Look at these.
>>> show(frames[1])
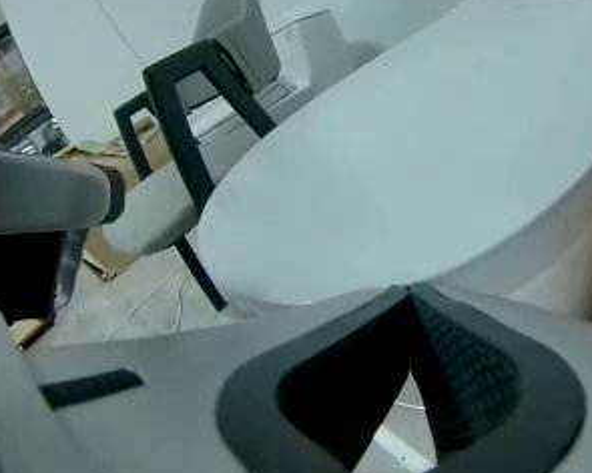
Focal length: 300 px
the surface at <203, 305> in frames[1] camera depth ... 126.3 centimeters
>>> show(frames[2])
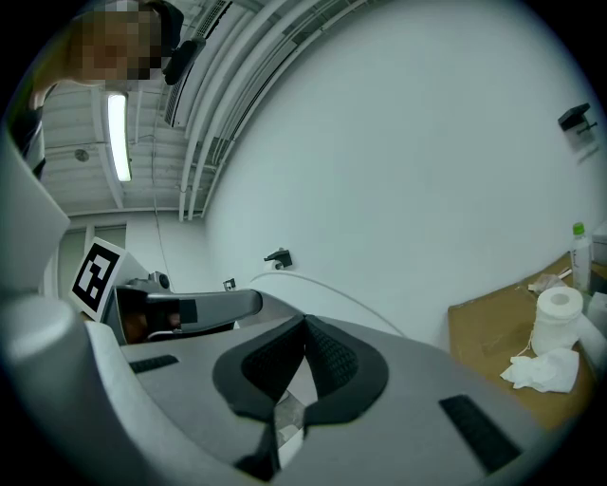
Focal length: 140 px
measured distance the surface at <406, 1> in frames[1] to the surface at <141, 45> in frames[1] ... 227.2 centimeters
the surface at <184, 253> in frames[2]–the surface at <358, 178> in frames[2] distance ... 283.7 centimeters
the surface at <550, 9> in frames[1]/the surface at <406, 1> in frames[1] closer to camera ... The surface at <550, 9> in frames[1]
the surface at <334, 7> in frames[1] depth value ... 103.6 centimeters
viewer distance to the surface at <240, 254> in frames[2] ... 138.8 centimeters
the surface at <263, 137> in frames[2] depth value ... 100.3 centimeters
